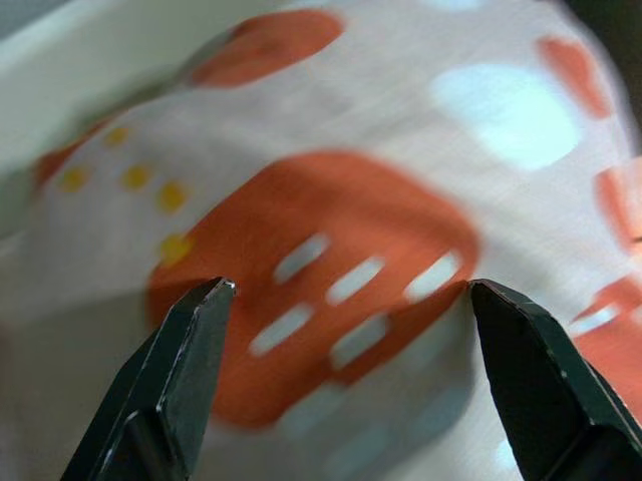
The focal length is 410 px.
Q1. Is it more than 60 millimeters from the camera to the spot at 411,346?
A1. Yes

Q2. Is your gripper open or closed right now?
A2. It's open

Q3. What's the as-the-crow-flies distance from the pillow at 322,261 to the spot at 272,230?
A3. About 16 millimeters

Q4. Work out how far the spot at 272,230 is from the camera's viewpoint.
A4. About 108 millimeters

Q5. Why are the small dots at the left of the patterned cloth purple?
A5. Those small dots are actually yellow, not purple.

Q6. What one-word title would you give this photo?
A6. Fabric

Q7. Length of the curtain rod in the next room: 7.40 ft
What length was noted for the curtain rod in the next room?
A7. 7.40 ft

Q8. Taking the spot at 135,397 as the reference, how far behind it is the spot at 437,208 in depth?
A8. About 42 millimeters

